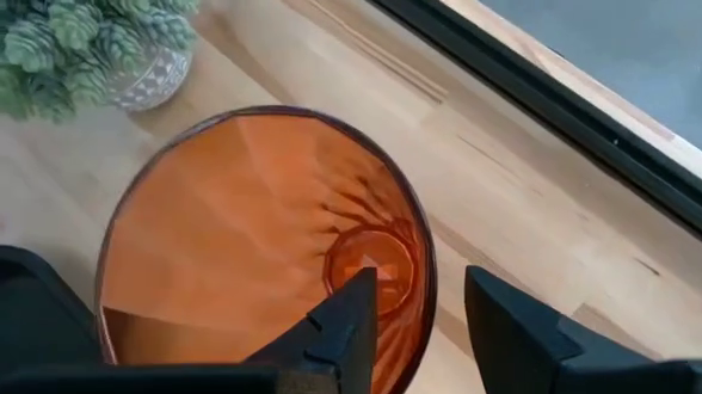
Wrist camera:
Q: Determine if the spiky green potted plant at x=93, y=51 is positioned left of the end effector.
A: yes
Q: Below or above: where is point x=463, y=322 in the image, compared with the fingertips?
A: below
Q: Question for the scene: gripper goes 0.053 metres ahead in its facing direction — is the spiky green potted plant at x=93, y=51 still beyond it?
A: yes
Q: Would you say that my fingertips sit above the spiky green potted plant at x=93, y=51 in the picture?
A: no
